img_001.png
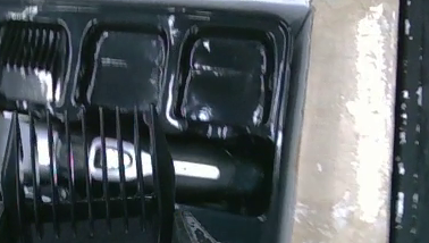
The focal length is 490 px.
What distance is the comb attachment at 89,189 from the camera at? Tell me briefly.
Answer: The depth of the comb attachment at 89,189 is 0.126 m.
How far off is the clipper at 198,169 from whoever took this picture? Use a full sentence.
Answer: From where the picture was taken, the clipper at 198,169 is about 0.284 m away.
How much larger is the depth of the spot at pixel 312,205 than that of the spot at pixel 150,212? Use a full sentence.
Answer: With the spot at pixel 150,212 set to zero depth, the spot at pixel 312,205 sits at 0.196 m.
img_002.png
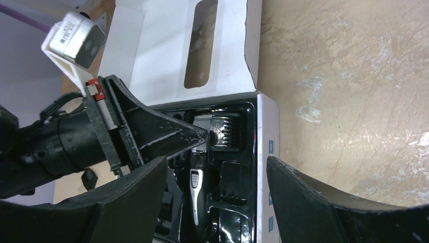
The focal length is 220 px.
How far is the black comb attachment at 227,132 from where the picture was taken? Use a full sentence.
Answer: In this image, the depth of the black comb attachment at 227,132 is roughly 0.270 m.
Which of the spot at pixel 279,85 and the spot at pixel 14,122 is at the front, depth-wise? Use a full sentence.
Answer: Out of the spot at pixel 279,85 and the spot at pixel 14,122, closest to the camera is the spot at pixel 14,122.
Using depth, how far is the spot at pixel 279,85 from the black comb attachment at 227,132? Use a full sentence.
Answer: The spot at pixel 279,85 and the black comb attachment at 227,132 sit about 0.101 m from each other.
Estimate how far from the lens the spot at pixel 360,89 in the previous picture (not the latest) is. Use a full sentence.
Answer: Along the camera's viewing axis, the spot at pixel 360,89 in the previous picture (not the latest) is 0.339 m out.
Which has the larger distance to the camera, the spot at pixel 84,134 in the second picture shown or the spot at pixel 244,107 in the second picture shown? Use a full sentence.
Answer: Between the spot at pixel 84,134 in the second picture shown and the spot at pixel 244,107 in the second picture shown, the greater distance from the camera belongs to the spot at pixel 244,107 in the second picture shown.
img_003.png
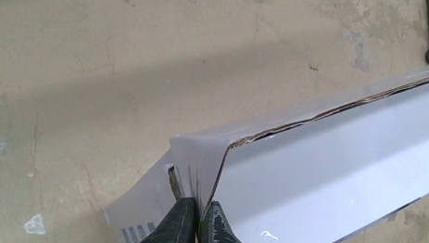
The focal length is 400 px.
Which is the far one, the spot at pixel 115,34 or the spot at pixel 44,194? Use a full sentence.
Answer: When the spot at pixel 115,34 and the spot at pixel 44,194 are compared by camera distance, the farther is the spot at pixel 115,34.
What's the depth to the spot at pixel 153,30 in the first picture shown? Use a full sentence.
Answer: In camera coordinates, the spot at pixel 153,30 in the first picture shown has a depth of 0.293 m.
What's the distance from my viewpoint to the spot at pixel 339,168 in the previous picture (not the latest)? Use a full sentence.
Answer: The image puts the spot at pixel 339,168 in the previous picture (not the latest) at a depth of 0.247 m.
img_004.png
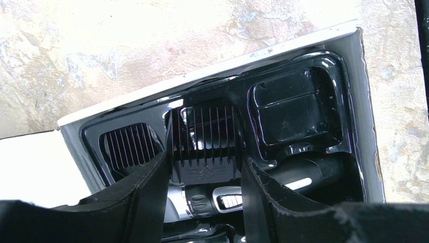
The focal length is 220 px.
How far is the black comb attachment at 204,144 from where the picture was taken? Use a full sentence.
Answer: The distance from the camera to the black comb attachment at 204,144 comes out to 0.148 m.
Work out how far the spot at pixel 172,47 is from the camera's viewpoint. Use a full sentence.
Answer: Relative to the camera, the spot at pixel 172,47 sits at a depth of 0.190 m.
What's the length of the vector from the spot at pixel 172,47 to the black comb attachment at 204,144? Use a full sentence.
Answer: The vector from the spot at pixel 172,47 to the black comb attachment at 204,144 has a length of 0.097 m.
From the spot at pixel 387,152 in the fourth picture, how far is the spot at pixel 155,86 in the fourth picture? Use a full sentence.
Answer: A straight line from the spot at pixel 387,152 in the fourth picture to the spot at pixel 155,86 in the fourth picture would be 0.203 m long.
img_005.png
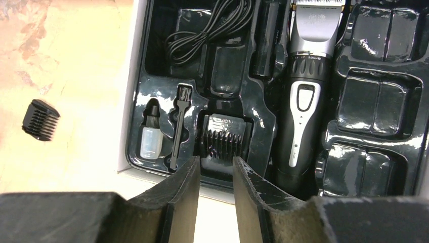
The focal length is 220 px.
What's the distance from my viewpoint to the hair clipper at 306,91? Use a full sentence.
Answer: The hair clipper at 306,91 lies at roughly 0.183 m from the camera.
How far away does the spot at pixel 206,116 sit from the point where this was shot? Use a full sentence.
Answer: The distance between the lens and the spot at pixel 206,116 is 0.208 m.
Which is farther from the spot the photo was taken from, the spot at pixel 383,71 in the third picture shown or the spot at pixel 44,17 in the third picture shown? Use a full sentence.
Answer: Checking the spot at pixel 383,71 in the third picture shown against the spot at pixel 44,17 in the third picture shown, the farther from the camera turns out to be the spot at pixel 383,71 in the third picture shown.
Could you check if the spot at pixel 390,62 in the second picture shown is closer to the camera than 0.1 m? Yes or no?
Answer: no
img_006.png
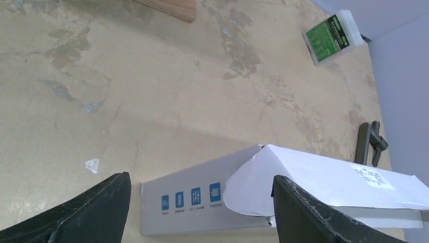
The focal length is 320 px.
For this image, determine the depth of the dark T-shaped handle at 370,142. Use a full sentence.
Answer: The dark T-shaped handle at 370,142 appears at a camera distance of 0.795 m.
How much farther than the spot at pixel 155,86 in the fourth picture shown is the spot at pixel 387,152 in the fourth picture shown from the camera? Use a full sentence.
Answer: Measured from the camera, the spot at pixel 387,152 in the fourth picture shown sits behind the spot at pixel 155,86 in the fourth picture shown by 0.050 m.
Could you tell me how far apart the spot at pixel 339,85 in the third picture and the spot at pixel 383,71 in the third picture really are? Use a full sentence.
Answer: distance from the spot at pixel 339,85 in the third picture to the spot at pixel 383,71 in the third picture is roughly 0.081 m
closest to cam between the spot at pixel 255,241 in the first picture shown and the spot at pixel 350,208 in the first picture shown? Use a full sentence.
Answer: When the spot at pixel 255,241 in the first picture shown and the spot at pixel 350,208 in the first picture shown are compared by distance to the camera, the closer is the spot at pixel 255,241 in the first picture shown.
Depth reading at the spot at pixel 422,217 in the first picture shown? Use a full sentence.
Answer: Relative to the camera, the spot at pixel 422,217 in the first picture shown sits at a depth of 0.324 m.
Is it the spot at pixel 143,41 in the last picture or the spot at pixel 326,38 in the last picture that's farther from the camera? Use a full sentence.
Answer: Looking at the spot at pixel 143,41 in the last picture and the spot at pixel 326,38 in the last picture, the one further back is the spot at pixel 326,38 in the last picture.
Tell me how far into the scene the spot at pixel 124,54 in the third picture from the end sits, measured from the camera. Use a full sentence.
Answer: Relative to the camera, the spot at pixel 124,54 in the third picture from the end sits at a depth of 0.198 m.
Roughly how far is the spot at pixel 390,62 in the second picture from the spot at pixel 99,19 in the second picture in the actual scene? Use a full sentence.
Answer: The distance from the spot at pixel 390,62 in the second picture to the spot at pixel 99,19 in the second picture is 0.663 m.
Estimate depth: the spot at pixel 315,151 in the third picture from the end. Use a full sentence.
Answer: Measured from the camera, the spot at pixel 315,151 in the third picture from the end is 0.160 m away.
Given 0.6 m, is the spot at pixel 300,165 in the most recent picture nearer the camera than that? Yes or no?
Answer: yes
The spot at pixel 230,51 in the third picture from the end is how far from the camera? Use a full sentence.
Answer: Measured from the camera, the spot at pixel 230,51 in the third picture from the end is 0.184 m away.
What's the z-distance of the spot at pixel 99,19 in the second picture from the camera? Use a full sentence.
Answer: The spot at pixel 99,19 in the second picture appears at a camera distance of 0.594 m.
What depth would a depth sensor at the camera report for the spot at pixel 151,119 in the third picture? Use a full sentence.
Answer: Measured from the camera, the spot at pixel 151,119 in the third picture is 0.385 m away.
